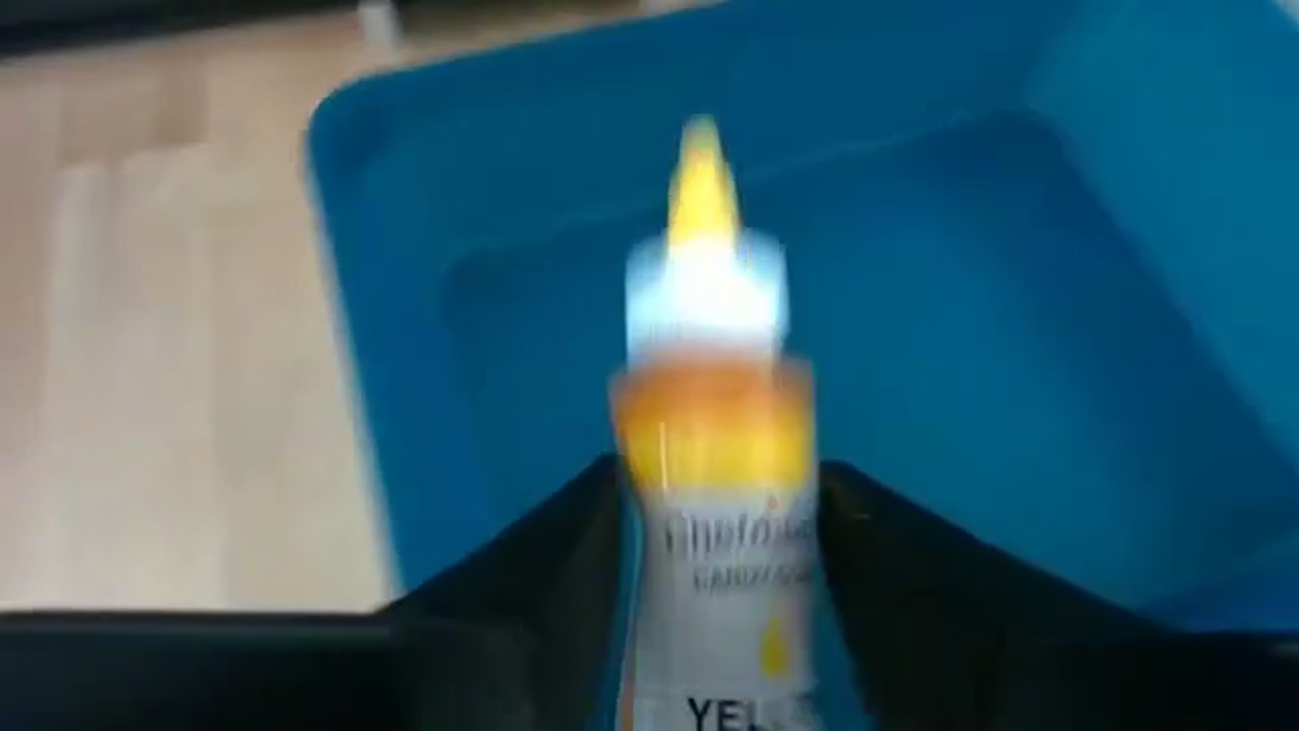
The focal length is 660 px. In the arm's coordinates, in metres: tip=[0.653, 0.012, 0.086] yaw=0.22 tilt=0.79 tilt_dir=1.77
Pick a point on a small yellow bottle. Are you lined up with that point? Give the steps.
Small yellow bottle: pixel (715, 468)
Going straight down, the gripper lands at: (716, 487)
Error right in the image ≈ -0.002 m
Error up in the image ≈ -0.003 m
Image right, in the arm's axes = (cos(yaw), sin(yaw)) = (cos(0.22), sin(0.22)) = (0.976, 0.218)
Image up, in the arm's axes = (-sin(yaw), cos(yaw)) = (-0.218, 0.976)
Move = error right · image right + error up · image up = -0.002 · (0.976, 0.218) + (-0.003) · (-0.218, 0.976) = (-0.001, -0.003) m
New position = tip + move = (0.653, 0.012) + (-0.001, -0.003) = (0.652, 0.009) m
Distance to move = √((-0.001)² + (-0.003)²) = 0.003 m
Lined up (within 0.02 m)? 0.003 < 0.02, so yes
